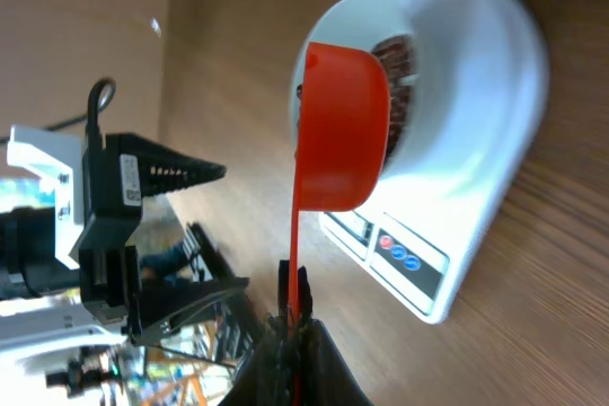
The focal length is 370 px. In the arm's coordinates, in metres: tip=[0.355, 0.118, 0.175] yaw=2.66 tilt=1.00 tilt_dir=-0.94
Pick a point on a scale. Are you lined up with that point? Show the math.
Scale: at (409, 236)
Spot straight below the gripper: (575, 256)
Offset right in the picture ≈ -0.099 m
Offset up in the picture ≈ 0.001 m
Picture right, in the arm's axes = (cos(yaw), sin(yaw)) = (cos(2.66), sin(2.66)) = (-0.886, 0.463)
Picture up, in the arm's axes = (-sin(yaw), cos(yaw)) = (-0.463, -0.886)
Move = offset right × picture right + offset up × picture up = -0.099 × (-0.886, 0.463) + 0.001 × (-0.463, -0.886) = (0.087, -0.047) m
Target = tip + move = (0.355, 0.118) + (0.087, -0.047) = (0.442, 0.071) m
Distance to move = √(0.087² + (-0.047)²) = 0.099 m
Lined up (within 0.02 m)? 0.099 ≥ 0.02, so no
